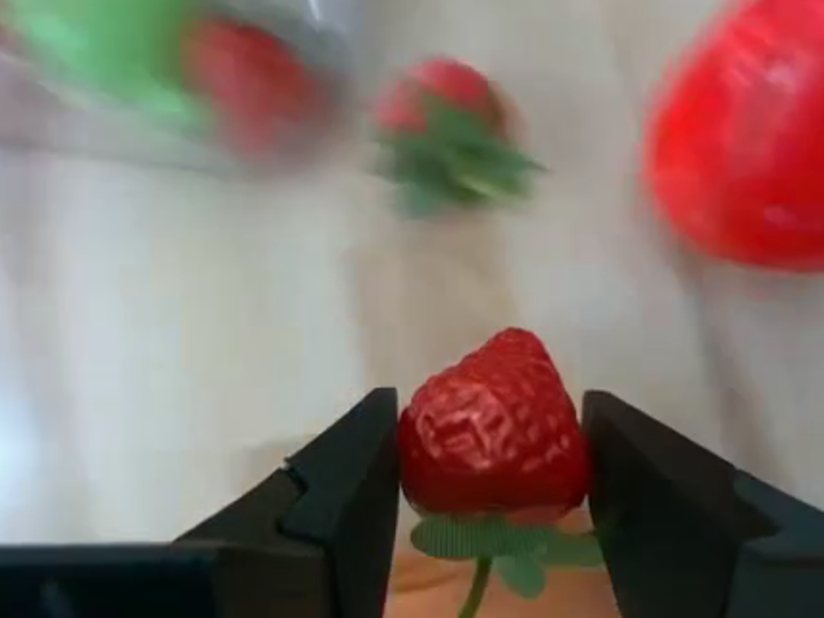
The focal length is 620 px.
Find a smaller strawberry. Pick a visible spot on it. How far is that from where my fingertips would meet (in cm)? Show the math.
Where the fingertips would meet: at (489, 417), depth ≈ 11.0 cm
Smaller strawberry: at (262, 89), depth ≈ 15.5 cm
Forward = object depth − fingertip depth = 15.5 − 11.0 = 4.5 cm
Right of the fingertips ≈ -5.3 cm
Down from the fingertips ≈ -7.4 cm
Distance = √(forward² + right² + down²) = √(4.5² + (-5.3)² + (-7.4)²) = 10.2 cm
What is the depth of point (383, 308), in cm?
17.2
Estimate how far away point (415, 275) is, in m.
0.171
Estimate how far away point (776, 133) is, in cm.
11.3
